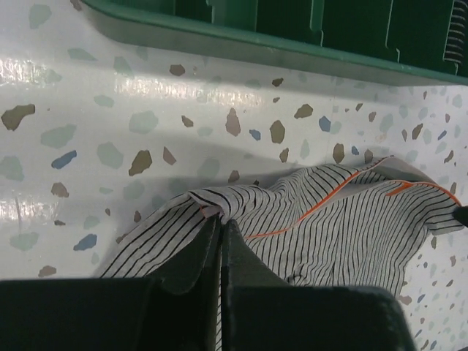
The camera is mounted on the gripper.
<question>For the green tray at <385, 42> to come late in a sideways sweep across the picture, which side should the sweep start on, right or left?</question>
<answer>left</answer>
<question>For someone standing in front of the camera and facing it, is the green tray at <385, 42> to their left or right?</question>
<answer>left</answer>
